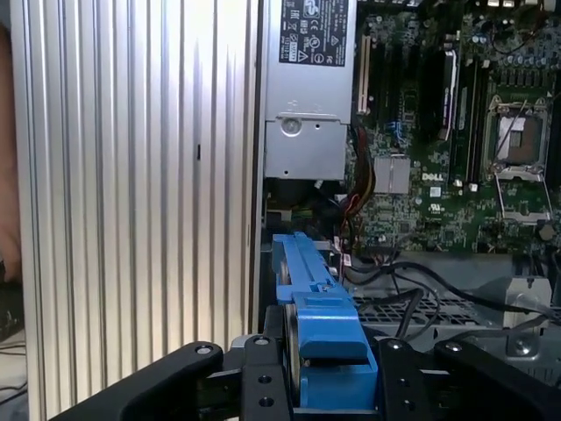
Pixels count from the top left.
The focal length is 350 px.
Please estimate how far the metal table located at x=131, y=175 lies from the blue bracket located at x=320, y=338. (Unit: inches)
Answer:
15.9 inches
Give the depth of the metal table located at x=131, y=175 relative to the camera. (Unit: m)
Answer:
0.442 meters
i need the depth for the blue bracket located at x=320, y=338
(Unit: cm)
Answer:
10.2 centimeters
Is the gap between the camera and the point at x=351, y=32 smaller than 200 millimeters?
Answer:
no
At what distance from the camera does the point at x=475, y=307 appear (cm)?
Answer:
39.4 centimeters
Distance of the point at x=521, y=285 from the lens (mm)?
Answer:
356 millimeters
